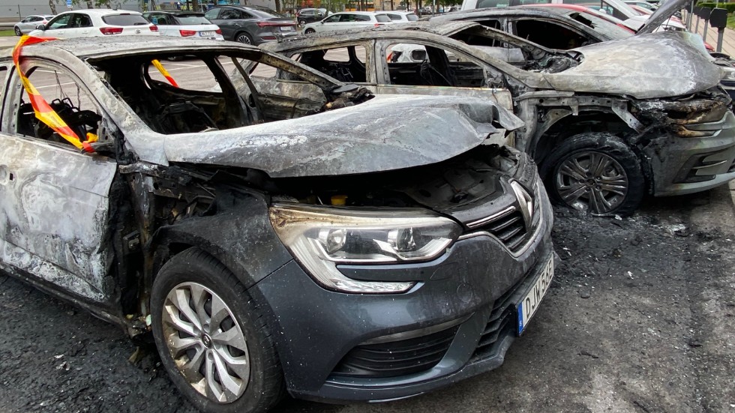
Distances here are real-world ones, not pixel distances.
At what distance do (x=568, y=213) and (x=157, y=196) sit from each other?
3.29 m

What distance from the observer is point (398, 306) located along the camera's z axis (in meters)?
1.90

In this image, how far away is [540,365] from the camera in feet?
8.59

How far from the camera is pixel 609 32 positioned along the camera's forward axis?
728 centimetres

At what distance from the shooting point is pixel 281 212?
81.0 inches

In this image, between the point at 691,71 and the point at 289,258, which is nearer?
the point at 289,258

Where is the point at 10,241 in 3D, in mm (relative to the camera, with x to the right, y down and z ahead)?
(-1974, 195, 3008)

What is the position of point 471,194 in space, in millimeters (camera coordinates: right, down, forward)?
(474, -55, 2484)

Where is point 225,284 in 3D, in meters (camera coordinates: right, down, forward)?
(-0.54, 0.29, 2.06)

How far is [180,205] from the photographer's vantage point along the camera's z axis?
2.43 meters

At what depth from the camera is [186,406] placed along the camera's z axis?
2422 mm

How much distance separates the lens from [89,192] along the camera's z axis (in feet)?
8.19

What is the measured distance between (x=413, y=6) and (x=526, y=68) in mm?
70908

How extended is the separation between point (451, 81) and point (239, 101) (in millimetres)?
2572

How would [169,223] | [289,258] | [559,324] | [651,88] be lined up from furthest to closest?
[651,88] → [559,324] → [169,223] → [289,258]

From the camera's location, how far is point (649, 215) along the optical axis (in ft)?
14.7

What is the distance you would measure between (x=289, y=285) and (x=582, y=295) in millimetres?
2076

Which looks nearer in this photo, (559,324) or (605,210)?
(559,324)

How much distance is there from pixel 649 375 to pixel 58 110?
403 centimetres

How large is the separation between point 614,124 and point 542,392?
2760 millimetres

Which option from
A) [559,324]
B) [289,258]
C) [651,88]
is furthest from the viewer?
[651,88]

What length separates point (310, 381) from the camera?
1.97m

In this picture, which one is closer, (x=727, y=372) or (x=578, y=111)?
(x=727, y=372)
